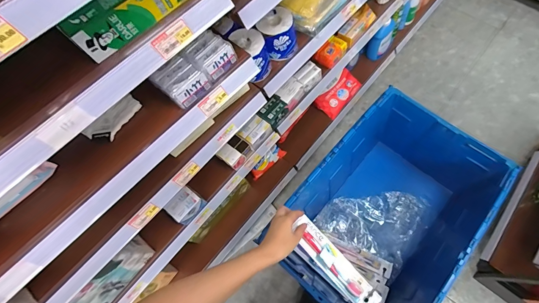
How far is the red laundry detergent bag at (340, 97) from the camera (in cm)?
150.1
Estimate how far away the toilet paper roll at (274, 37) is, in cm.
86.2
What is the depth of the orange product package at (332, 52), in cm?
118.7
